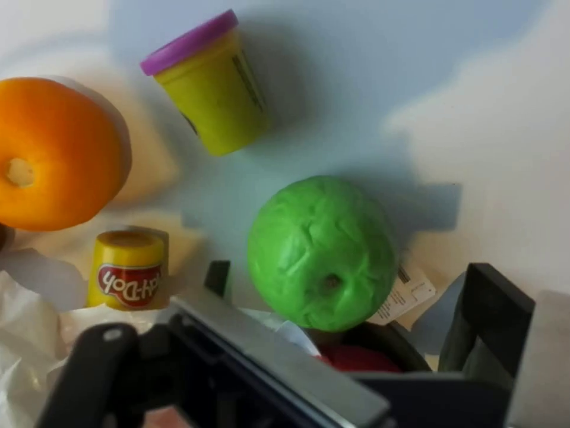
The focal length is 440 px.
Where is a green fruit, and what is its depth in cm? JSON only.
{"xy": [320, 252], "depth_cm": 19.8}
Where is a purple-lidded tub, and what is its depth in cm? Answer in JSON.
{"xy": [219, 98], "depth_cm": 19.9}
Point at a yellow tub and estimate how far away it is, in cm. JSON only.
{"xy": [125, 270], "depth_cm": 23.7}
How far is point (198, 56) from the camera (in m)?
0.187
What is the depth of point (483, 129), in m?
0.244
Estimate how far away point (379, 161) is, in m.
0.252
